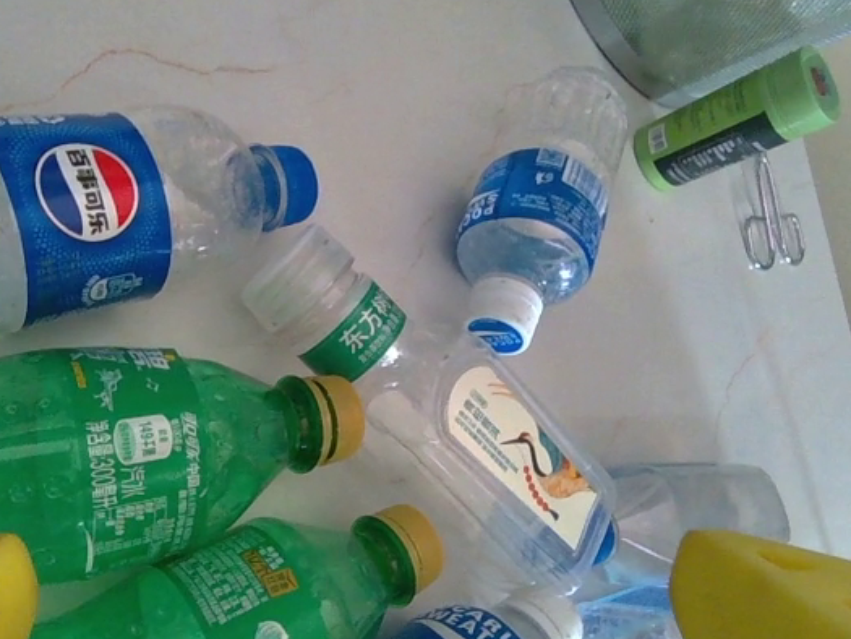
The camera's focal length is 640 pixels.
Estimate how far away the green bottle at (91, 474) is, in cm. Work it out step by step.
Real span ~ 5.6 cm
Endpoints: (91, 349), (91, 574)
Span in pixels = 574 - 349 = 225 px
Distance = focal length * real span / span in pixels = 640 * 5.6 / 225 = 15.9 cm
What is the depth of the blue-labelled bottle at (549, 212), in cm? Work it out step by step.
Real span ~ 5.9 cm
Endpoints: (478, 183), (600, 233)
Span in pixels = sqrt((600 - 478)**2 + (233 - 183)**2) = 132 px
Distance = focal length * real span / span in pixels = 640 * 5.9 / 132 = 28.6 cm
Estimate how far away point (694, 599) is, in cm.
8.9
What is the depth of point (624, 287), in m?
0.400
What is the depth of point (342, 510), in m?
0.249
